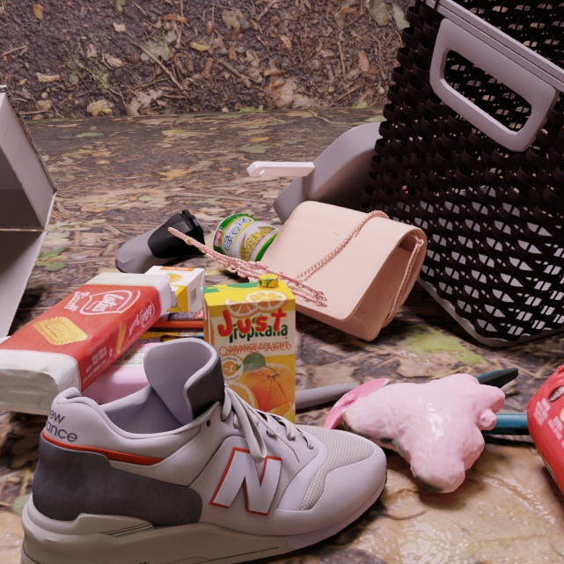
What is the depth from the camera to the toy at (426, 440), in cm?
54.2
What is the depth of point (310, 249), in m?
0.69
